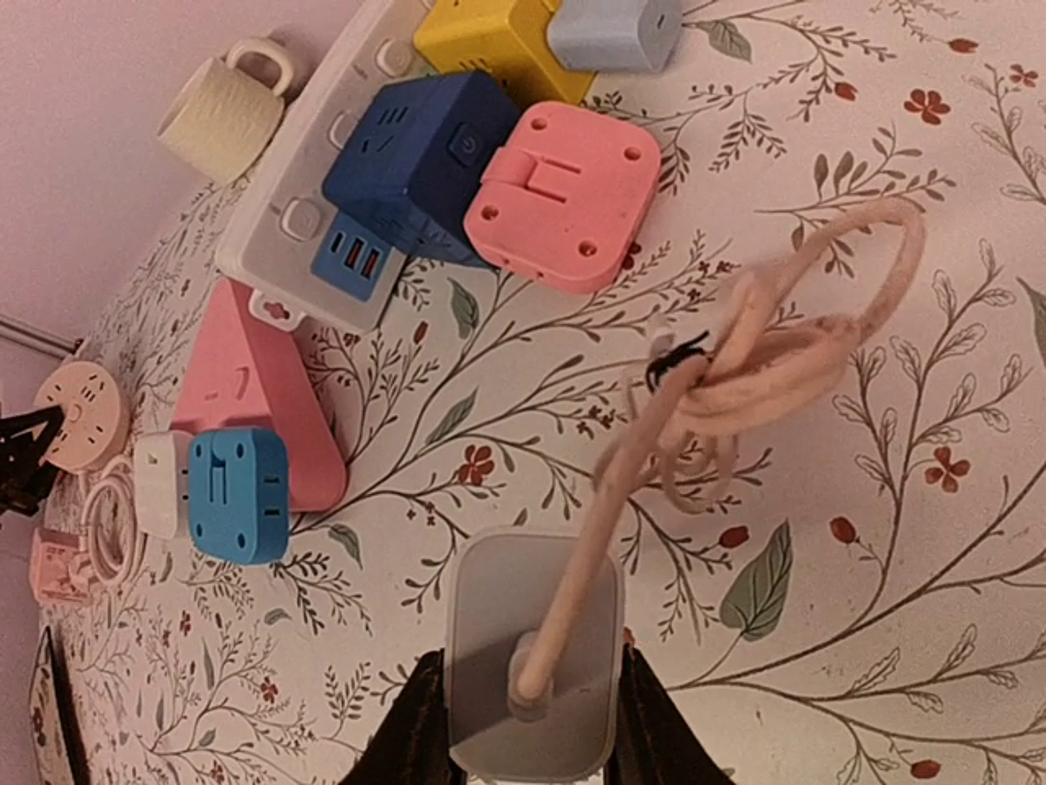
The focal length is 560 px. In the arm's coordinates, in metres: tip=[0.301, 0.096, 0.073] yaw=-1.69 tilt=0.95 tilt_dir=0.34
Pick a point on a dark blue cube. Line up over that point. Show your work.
Dark blue cube: pixel (404, 175)
Spot straight below the gripper: (532, 674)
Gap right in the picture ≈ -0.048 m
Gap up in the picture ≈ 0.145 m
Picture right, in the arm's axes = (cos(yaw), sin(yaw)) = (cos(-1.69), sin(-1.69)) = (-0.119, -0.993)
Picture up, in the arm's axes = (-sin(yaw), cos(yaw)) = (0.993, -0.119)
Move = gap right × picture right + gap up × picture up = -0.048 × (-0.119, -0.993) + 0.145 × (0.993, -0.119) = (0.150, 0.030) m
New position = tip + move = (0.301, 0.096) + (0.150, 0.030) = (0.451, 0.126) m
Distance to move = √(0.150² + 0.030²) = 0.153 m
Lined up before the move (within 0.02 m)? 0.153 ≥ 0.02, so no
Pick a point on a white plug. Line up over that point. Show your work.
White plug: pixel (160, 453)
Spot straight below the gripper: (532, 674)
Gap right in the picture ≈ -0.233 m
Gap up in the picture ≈ 0.079 m
Picture right, in the arm's axes = (cos(yaw), sin(yaw)) = (cos(-1.69), sin(-1.69)) = (-0.119, -0.993)
Picture up, in the arm's axes = (-sin(yaw), cos(yaw)) = (0.993, -0.119)
Move = gap right × picture right + gap up × picture up = -0.233 × (-0.119, -0.993) + 0.079 × (0.993, -0.119) = (0.106, 0.222) m
New position = tip + move = (0.301, 0.096) + (0.106, 0.222) = (0.407, 0.318) m
Distance to move = √(0.106² + 0.222²) = 0.246 m
Lined up before the move (within 0.02 m)? 0.246 ≥ 0.02, so no
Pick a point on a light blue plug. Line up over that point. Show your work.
Light blue plug: pixel (594, 33)
Spot straight below the gripper: (532, 674)
Gap right in the picture ≈ 0.019 m
Gap up in the picture ≈ 0.207 m
Picture right, in the arm's axes = (cos(yaw), sin(yaw)) = (cos(-1.69), sin(-1.69)) = (-0.119, -0.993)
Picture up, in the arm's axes = (-sin(yaw), cos(yaw)) = (0.993, -0.119)
Move = gap right × picture right + gap up × picture up = 0.019 × (-0.119, -0.993) + 0.207 × (0.993, -0.119) = (0.203, -0.043) m
New position = tip + move = (0.301, 0.096) + (0.203, -0.043) = (0.504, 0.053) m
Distance to move = √(0.203² + (-0.043)²) = 0.208 m
Lined up before the move (within 0.02 m)? 0.208 ≥ 0.02, so no
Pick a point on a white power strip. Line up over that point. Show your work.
White power strip: pixel (281, 219)
Spot straight below the gripper: (532, 674)
Gap right in the picture ≈ -0.106 m
Gap up in the picture ≈ 0.151 m
Picture right, in the arm's axes = (cos(yaw), sin(yaw)) = (cos(-1.69), sin(-1.69)) = (-0.119, -0.993)
Picture up, in the arm's axes = (-sin(yaw), cos(yaw)) = (0.993, -0.119)
Move = gap right × picture right + gap up × picture up = -0.106 × (-0.119, -0.993) + 0.151 × (0.993, -0.119) = (0.163, 0.087) m
New position = tip + move = (0.301, 0.096) + (0.163, 0.087) = (0.464, 0.183) m
Distance to move = √(0.163² + 0.087²) = 0.185 m
Lined up before the move (within 0.02 m)? 0.185 ≥ 0.02, so no
